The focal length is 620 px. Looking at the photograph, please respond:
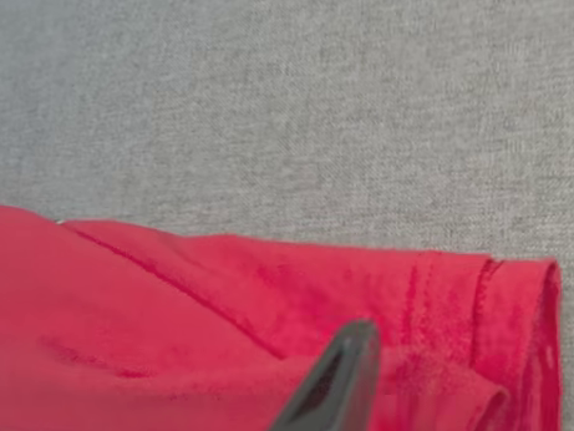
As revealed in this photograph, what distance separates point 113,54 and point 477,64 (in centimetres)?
14.4

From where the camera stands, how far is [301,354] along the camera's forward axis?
156 millimetres

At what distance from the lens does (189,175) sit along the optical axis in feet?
0.693

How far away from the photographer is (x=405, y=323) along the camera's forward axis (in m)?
0.140

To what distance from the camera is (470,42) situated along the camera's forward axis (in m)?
0.172

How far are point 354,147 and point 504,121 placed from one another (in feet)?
0.145

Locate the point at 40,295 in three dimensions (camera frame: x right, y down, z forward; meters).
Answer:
(-0.070, 0.024, 0.205)

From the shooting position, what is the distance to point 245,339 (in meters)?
0.164

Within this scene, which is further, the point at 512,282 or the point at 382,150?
the point at 382,150

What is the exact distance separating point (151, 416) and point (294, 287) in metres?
0.048

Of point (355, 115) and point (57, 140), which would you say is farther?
point (57, 140)

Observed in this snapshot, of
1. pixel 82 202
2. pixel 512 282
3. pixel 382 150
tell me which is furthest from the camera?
pixel 82 202

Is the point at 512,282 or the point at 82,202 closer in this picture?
the point at 512,282

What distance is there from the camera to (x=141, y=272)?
0.189 meters

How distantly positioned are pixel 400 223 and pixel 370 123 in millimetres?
34

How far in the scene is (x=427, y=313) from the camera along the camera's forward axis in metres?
0.137

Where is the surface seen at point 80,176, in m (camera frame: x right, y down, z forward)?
(-0.067, -0.012, 0.240)

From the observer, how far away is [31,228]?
0.218m

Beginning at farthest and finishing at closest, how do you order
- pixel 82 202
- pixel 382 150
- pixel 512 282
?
1. pixel 82 202
2. pixel 382 150
3. pixel 512 282

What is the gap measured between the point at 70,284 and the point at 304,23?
0.106 m

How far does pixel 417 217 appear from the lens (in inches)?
6.31

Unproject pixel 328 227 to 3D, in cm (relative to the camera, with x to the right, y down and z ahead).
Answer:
(1.1, 0.3, 17.5)

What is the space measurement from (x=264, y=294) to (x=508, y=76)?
0.087m
